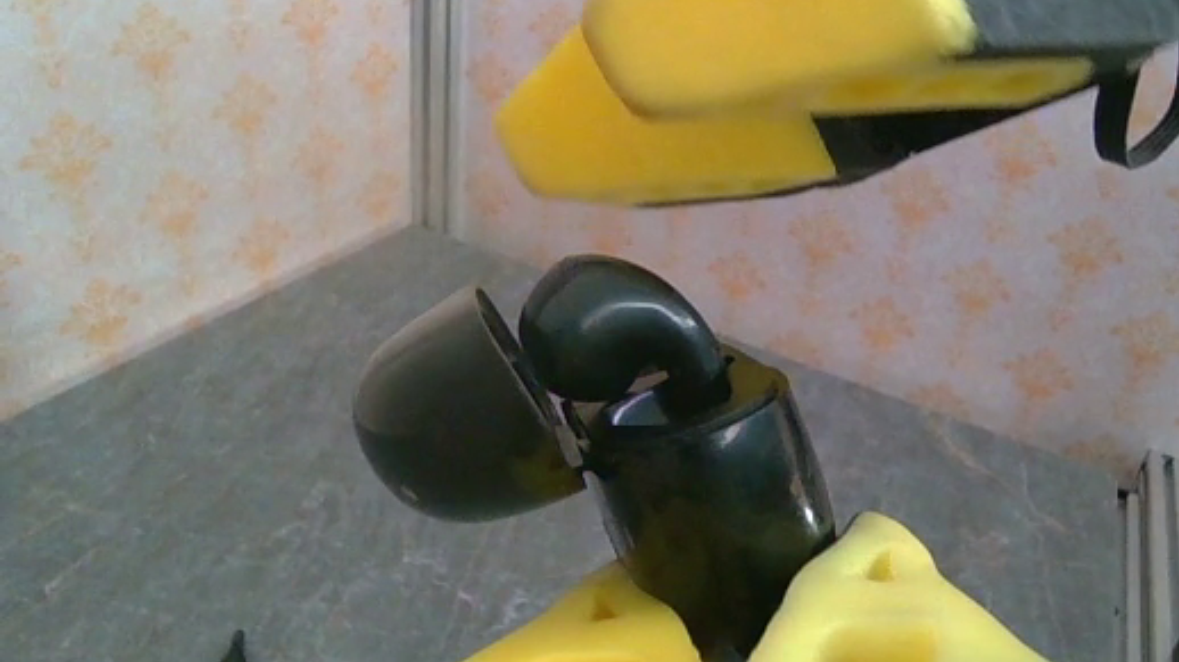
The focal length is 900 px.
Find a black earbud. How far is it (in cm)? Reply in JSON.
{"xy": [604, 324], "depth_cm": 9.2}
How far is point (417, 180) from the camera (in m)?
0.923
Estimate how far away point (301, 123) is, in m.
0.768
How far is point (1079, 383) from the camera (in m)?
0.758
